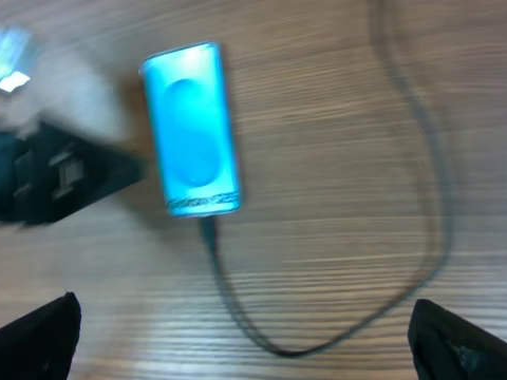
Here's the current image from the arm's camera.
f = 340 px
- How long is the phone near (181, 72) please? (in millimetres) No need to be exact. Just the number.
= 146
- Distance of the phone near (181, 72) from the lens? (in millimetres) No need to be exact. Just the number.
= 296
